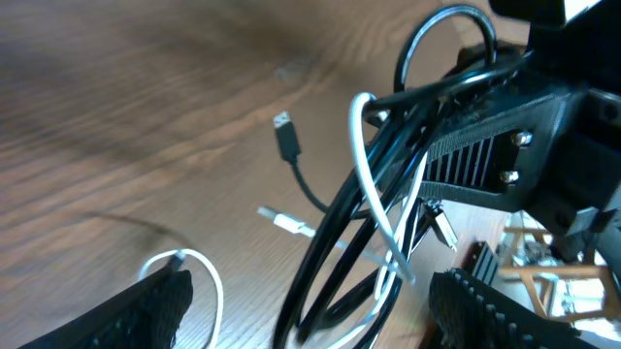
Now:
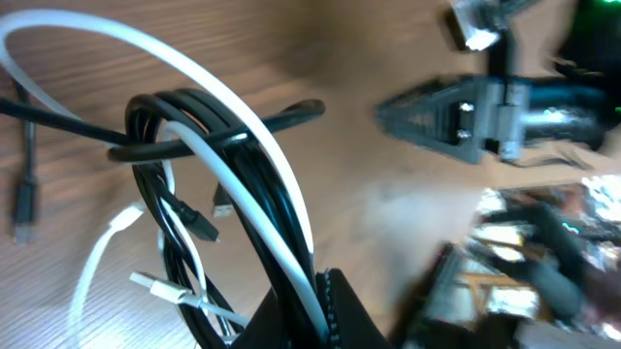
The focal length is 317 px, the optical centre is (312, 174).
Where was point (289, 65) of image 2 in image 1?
[272, 85]
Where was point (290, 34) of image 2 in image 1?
[270, 54]
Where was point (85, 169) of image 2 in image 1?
[69, 221]
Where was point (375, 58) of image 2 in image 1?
[368, 62]
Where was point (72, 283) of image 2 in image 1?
hidden
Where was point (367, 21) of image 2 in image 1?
[354, 26]
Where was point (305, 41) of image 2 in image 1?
[287, 58]
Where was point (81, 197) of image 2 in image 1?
[67, 249]
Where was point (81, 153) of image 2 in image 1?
[63, 206]
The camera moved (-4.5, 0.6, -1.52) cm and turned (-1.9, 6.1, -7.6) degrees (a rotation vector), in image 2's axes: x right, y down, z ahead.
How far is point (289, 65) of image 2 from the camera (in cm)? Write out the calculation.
Same point in image 1: (272, 85)
Lens distortion: small
Without the rotation = (272, 85) rotated by (1.9, -6.1, 7.6) degrees = (250, 65)
Shift in x = 250 − 289 = -39 px
Pixels from centre = 250 − 312 = -62 px
Depth = (focal length × move right − pixels from centre × move ahead) / shift = (317 × (-4.5) − (-62) × (-1.52)) / (-39) = (-1426.5 − 94.24) / (-39) = -1520.74 / (-39) = 39.0 cm
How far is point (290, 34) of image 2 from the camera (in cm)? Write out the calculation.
Same point in image 1: (270, 54)
Lens distortion: small
Without the rotation = (270, 54) rotated by (1.9, -6.1, 7.6) degrees = (252, 33)
Shift in x = 252 − 290 = -38 px
Pixels from centre = 252 − 312 = -60 px
Depth = (focal length × move right − pixels from centre × move ahead) / shift = (317 × (-4.5) − (-60) × (-1.52)) / (-38) = (-1426.5 − 91.2) / (-38) = -1517.7 / (-38) = 39.9 cm
